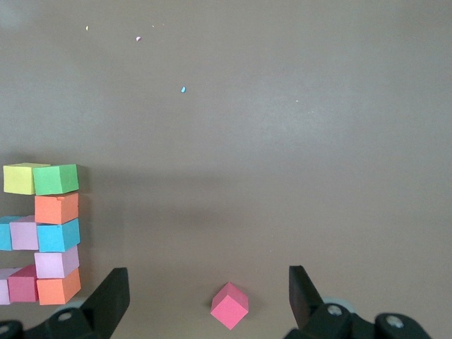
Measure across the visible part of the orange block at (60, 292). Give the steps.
Real size ≈ 6.0 cm
Endpoints: (56, 278), (63, 303)
Size in pixels = √((63 − 56)² + (303 − 278)²) = 26 px
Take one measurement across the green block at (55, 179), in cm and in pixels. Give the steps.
Real size ≈ 5.9 cm
Endpoints: (54, 166), (57, 193)
Size in pixels = √((57 − 54)² + (193 − 166)²) = 27 px
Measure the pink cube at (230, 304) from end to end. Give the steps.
Real size ≈ 8.0 cm
Endpoints: (217, 319), (242, 292)
Size in pixels = √((242 − 217)² + (319 − 292)²) = 37 px
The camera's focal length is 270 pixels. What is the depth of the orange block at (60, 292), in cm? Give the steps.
Distance from the camera = focal length × real size / size in pixels = 270 × 6.0 / 26 = 62.3 cm
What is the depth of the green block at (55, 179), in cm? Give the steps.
Distance from the camera = focal length × real size / size in pixels = 270 × 5.9 / 27 = 59.0 cm
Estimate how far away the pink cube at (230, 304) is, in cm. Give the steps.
Distance from the camera = focal length × real size / size in pixels = 270 × 8.0 / 37 = 58.4 cm
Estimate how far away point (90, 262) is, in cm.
66.0
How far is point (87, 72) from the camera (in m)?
0.607
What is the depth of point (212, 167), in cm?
61.7
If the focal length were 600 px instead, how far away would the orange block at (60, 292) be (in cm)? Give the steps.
Distance from the camera = focal length × real size / size in pixels = 600 × 6.0 / 26 = 138.5 cm
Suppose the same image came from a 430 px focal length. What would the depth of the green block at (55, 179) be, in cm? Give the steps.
Distance from the camera = focal length × real size / size in pixels = 430 × 5.9 / 27 = 94.0 cm
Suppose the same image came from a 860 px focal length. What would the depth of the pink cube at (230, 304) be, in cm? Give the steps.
Distance from the camera = focal length × real size / size in pixels = 860 × 8.0 / 37 = 185.9 cm
